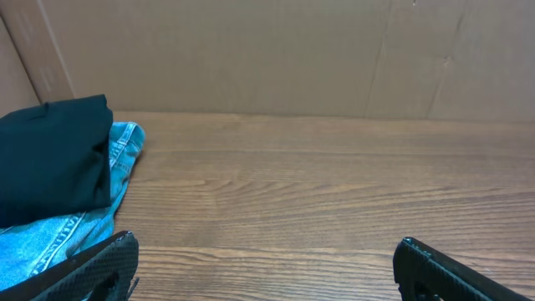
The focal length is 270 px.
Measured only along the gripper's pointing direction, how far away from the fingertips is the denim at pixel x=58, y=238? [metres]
0.124
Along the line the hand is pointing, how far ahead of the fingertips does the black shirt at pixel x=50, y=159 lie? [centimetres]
18.6
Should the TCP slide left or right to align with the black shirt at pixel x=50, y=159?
left
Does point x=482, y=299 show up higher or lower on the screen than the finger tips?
lower
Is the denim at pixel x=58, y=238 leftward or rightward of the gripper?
left
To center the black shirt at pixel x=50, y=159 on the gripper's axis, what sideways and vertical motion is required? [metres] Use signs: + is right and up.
[-0.236, -0.064]
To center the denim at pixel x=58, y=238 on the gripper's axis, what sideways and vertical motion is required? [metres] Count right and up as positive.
[-0.201, -0.117]
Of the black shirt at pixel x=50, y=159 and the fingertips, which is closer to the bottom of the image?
the fingertips
